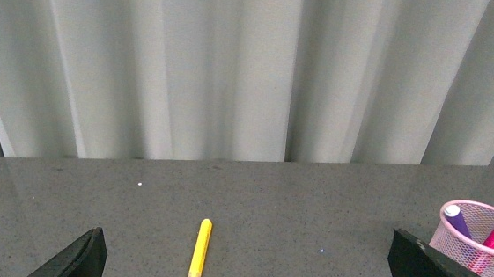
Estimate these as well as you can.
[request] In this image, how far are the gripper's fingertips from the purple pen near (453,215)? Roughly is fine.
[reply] about 41 cm
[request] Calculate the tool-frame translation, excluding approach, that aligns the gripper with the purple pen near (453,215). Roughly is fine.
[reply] right: 27 cm, down: 18 cm
